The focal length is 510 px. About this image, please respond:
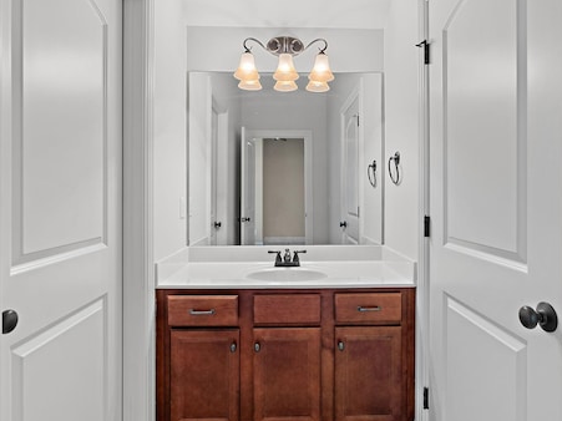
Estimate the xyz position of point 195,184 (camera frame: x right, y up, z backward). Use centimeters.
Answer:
(-49, 15, -292)

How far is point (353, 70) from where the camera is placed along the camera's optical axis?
2963 millimetres

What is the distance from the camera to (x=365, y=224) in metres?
2.96

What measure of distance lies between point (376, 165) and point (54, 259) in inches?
75.7

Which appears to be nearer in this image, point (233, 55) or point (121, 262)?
point (121, 262)

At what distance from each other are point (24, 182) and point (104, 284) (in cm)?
66

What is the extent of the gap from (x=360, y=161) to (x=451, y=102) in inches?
45.1

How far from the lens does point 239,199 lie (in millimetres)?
3016

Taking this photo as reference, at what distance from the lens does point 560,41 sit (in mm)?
1115

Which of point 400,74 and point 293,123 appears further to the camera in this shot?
point 293,123

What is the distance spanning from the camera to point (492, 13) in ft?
4.90

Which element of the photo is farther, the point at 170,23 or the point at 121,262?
the point at 170,23

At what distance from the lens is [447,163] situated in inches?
74.7

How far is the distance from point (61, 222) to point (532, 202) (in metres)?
1.31

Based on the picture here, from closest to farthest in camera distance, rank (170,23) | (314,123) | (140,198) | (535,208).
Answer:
(535,208), (140,198), (170,23), (314,123)

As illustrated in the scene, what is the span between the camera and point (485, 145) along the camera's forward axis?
5.08 feet

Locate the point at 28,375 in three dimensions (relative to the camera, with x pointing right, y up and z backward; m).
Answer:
(-0.65, -0.42, -1.33)

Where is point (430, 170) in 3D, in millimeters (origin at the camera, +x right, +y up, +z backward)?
(622, 168, -2097)

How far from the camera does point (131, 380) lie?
6.86 ft

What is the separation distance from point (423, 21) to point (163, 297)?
165cm

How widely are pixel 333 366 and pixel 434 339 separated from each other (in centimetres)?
50

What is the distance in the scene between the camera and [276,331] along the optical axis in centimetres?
233

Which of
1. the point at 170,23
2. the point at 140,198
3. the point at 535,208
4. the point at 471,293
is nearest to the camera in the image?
the point at 535,208
